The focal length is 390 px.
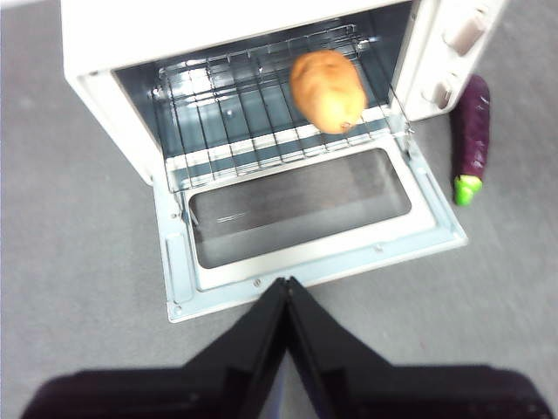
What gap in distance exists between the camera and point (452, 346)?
38.6cm

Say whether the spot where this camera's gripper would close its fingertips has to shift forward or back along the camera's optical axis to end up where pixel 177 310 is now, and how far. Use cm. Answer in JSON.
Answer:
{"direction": "forward", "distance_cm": 24.2}

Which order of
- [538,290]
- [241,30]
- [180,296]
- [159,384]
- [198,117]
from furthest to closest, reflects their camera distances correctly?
[198,117]
[538,290]
[180,296]
[241,30]
[159,384]

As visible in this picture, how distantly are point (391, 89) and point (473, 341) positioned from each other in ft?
0.881

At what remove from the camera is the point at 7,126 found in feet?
1.721

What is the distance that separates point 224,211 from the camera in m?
0.458

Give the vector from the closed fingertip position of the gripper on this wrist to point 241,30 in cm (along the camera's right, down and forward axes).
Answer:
(-3.4, -16.1, 16.7)

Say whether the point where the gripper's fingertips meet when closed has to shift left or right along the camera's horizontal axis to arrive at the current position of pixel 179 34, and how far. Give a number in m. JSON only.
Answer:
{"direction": "left", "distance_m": 0.079}

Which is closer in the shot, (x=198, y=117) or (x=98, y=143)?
(x=198, y=117)

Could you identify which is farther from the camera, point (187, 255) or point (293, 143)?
point (293, 143)

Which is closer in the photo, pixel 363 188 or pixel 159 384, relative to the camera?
pixel 159 384

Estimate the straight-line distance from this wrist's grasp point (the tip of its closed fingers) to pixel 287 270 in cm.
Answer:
26.1

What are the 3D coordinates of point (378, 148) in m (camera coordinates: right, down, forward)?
(0.114, -0.075, 0.484)

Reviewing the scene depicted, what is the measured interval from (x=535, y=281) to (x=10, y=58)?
29.25 inches

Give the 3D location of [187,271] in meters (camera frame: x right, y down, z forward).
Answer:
(-0.094, 0.059, 0.383)

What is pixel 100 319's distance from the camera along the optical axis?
0.412 metres

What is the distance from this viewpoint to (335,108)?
354mm

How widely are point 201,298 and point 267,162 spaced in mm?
161

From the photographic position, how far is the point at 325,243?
0.394 m

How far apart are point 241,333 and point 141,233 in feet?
1.282

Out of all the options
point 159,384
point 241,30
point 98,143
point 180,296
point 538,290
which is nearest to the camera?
point 159,384

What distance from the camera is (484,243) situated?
0.428m

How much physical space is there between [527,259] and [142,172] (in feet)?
1.359

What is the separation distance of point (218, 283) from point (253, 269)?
0.036 meters

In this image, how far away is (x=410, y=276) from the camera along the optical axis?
16.43 inches

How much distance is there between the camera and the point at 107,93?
1.027ft

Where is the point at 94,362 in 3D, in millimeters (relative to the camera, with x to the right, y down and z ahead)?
(-189, 151, 394)
